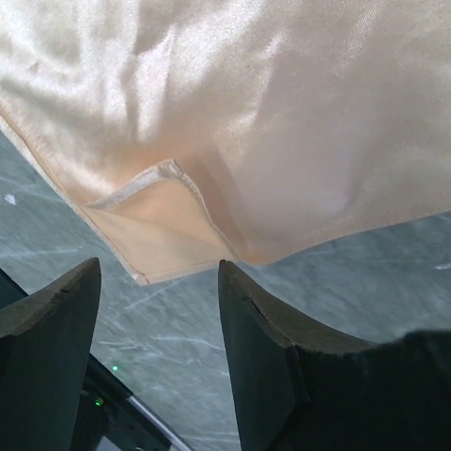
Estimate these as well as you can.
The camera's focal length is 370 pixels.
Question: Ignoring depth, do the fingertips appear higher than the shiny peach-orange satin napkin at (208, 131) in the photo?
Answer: no

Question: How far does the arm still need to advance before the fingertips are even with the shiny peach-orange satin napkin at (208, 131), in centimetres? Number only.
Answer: 7.2

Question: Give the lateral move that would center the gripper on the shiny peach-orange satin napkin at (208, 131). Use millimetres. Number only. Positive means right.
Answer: 23

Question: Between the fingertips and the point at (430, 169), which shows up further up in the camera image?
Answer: the point at (430, 169)

